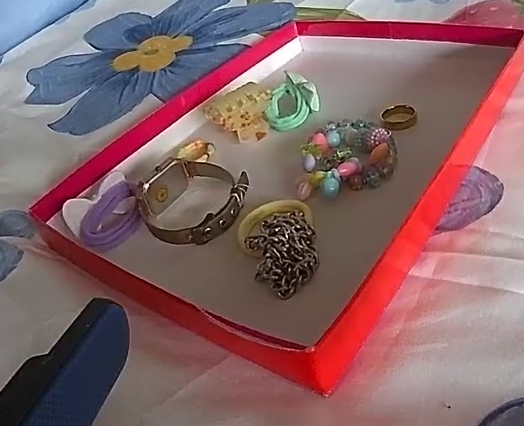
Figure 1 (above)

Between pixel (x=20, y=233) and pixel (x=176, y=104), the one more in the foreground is pixel (x=20, y=233).
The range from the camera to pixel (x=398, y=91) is 0.33 meters.
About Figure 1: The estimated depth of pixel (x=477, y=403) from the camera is 0.14 meters.
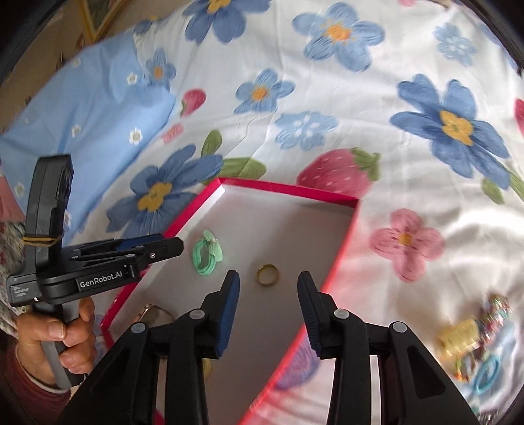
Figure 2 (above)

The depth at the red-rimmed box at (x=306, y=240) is 0.21 meters.
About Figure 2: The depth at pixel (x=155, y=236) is 0.20 meters.
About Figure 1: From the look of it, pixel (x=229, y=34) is 0.47 meters from the camera.
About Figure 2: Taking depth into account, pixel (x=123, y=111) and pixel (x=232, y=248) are 0.60 meters apart.
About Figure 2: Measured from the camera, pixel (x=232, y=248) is 0.23 meters away.
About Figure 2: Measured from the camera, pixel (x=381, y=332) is 0.07 meters away.
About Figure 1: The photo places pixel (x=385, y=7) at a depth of 0.46 meters.
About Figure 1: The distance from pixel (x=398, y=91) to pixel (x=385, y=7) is 0.18 meters.
